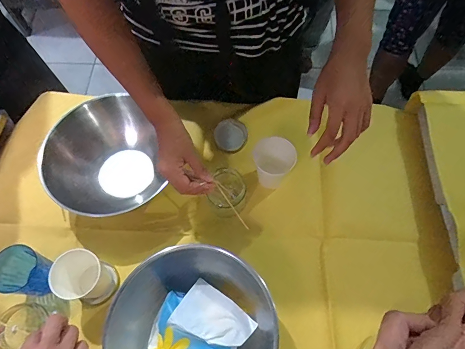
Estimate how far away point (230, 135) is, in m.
0.70
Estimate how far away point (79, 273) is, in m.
0.52
